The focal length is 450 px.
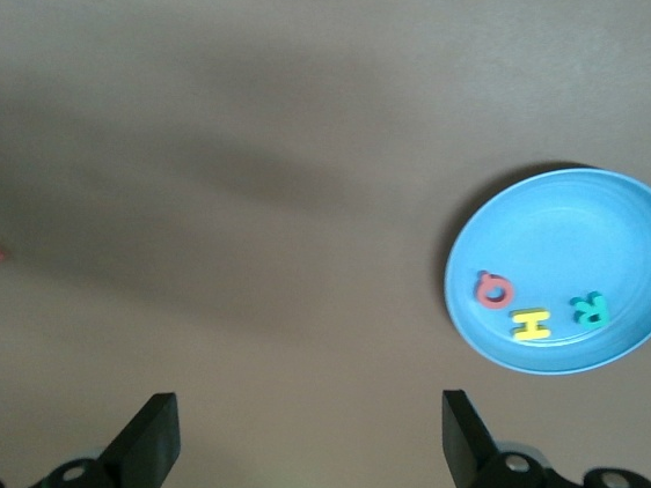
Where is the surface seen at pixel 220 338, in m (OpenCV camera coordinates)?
(-0.109, 0.098, 0.471)

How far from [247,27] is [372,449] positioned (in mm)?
447

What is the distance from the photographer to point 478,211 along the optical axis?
360mm

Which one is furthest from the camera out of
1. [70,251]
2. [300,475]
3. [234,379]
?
[300,475]

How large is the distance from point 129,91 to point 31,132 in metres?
0.10

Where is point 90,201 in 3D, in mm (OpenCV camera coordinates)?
(-221, -40, 428)

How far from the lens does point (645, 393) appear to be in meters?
0.44

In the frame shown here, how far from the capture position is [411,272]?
0.42 meters

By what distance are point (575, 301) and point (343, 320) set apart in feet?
0.70

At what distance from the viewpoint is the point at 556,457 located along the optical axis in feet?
1.57

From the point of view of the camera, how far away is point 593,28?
32.1cm

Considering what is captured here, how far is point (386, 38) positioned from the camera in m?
0.34

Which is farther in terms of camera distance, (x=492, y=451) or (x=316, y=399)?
(x=316, y=399)

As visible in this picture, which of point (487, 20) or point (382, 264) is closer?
point (487, 20)

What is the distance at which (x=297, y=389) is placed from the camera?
19.11 inches

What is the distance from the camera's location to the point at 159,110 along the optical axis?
386 millimetres

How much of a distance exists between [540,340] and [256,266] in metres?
0.28
